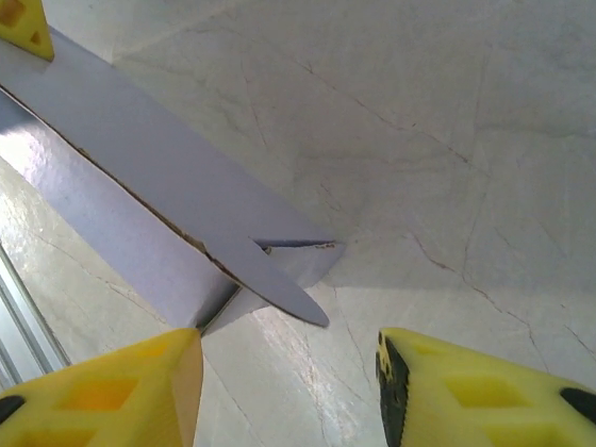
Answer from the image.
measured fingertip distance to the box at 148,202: 5.1 cm
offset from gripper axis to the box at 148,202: left 3.6 cm / up 2.3 cm
